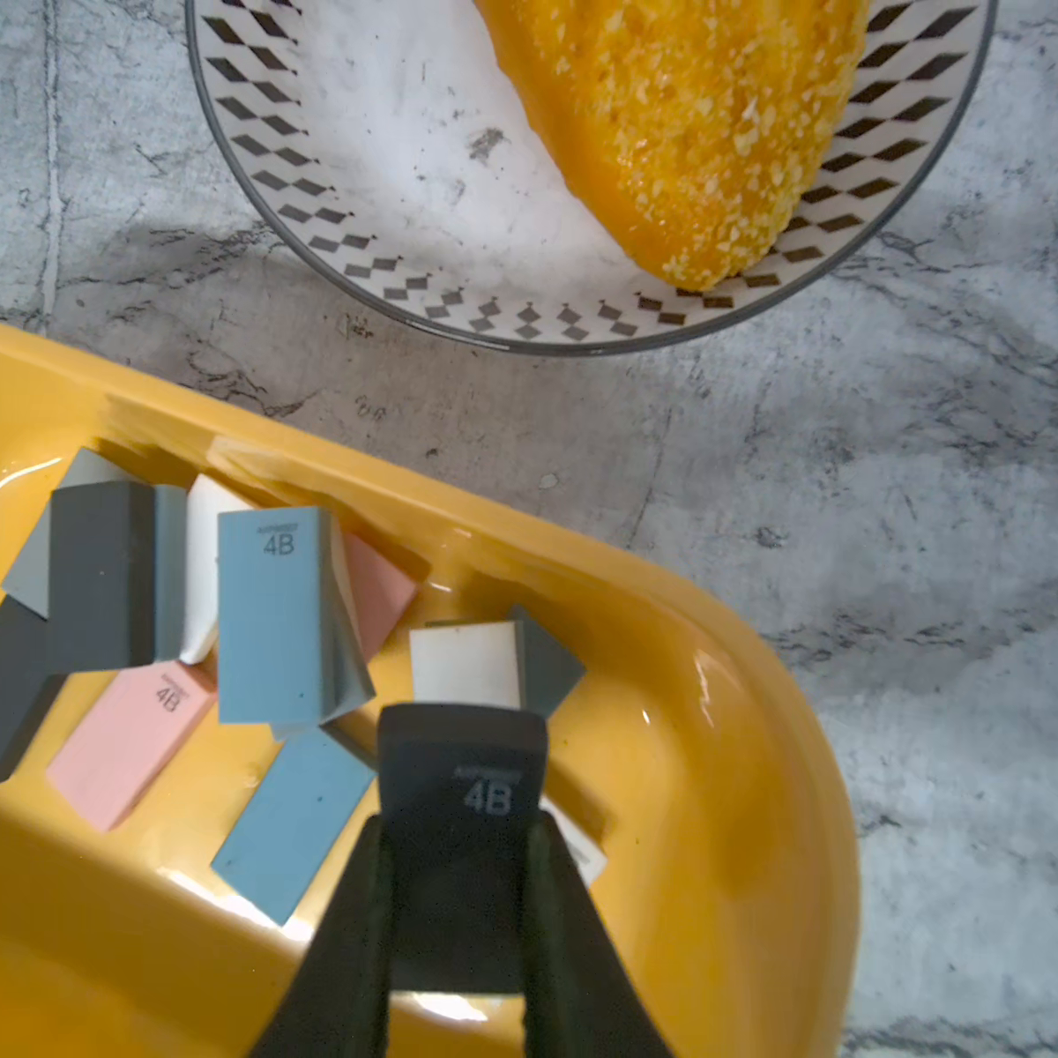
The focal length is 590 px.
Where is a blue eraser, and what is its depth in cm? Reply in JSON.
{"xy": [308, 795], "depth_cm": 15.6}
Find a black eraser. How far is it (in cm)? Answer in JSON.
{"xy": [460, 755], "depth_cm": 8.3}
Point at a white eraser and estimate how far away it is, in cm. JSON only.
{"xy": [202, 611], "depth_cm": 16.6}
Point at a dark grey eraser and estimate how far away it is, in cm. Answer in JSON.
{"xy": [2, 692], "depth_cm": 16.9}
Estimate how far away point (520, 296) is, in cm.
16.7
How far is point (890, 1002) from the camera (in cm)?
15.1
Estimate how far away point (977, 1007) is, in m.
0.149
